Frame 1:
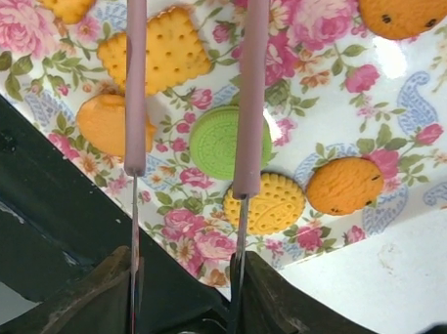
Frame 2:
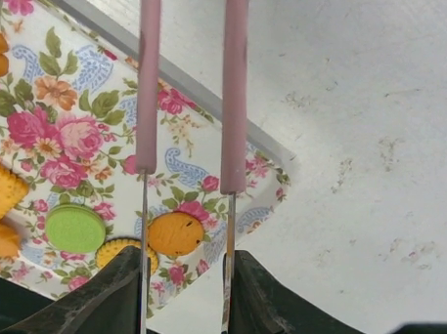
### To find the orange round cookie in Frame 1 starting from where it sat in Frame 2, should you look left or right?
right

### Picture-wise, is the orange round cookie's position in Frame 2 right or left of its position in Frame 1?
left

